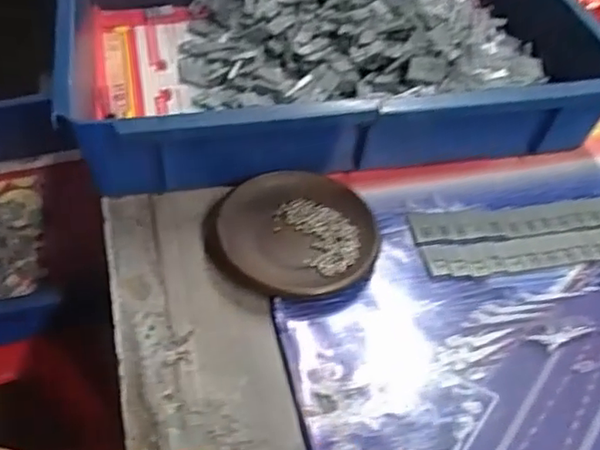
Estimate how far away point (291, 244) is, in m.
0.418
